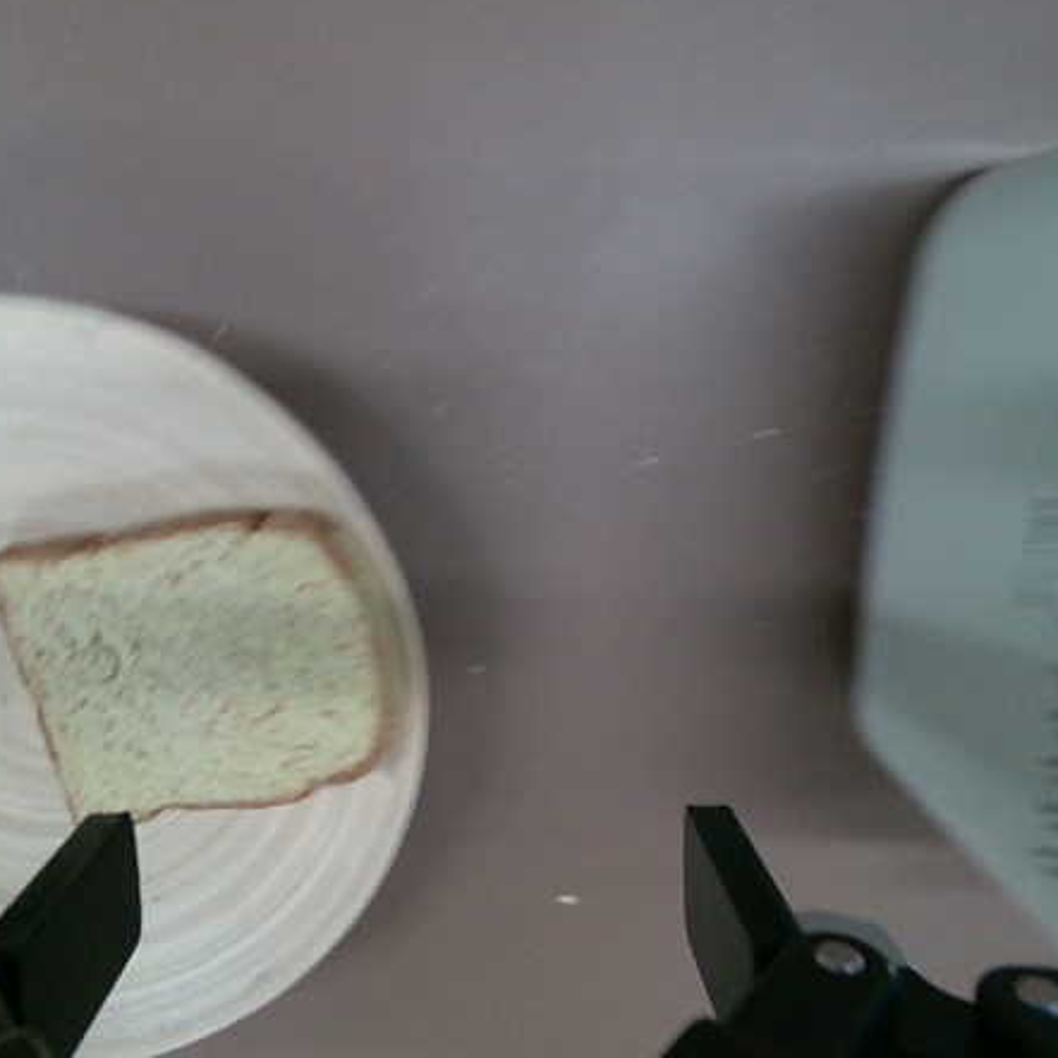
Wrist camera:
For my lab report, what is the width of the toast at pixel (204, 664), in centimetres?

14.0 centimetres.

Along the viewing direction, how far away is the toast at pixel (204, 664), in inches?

13.0 inches.

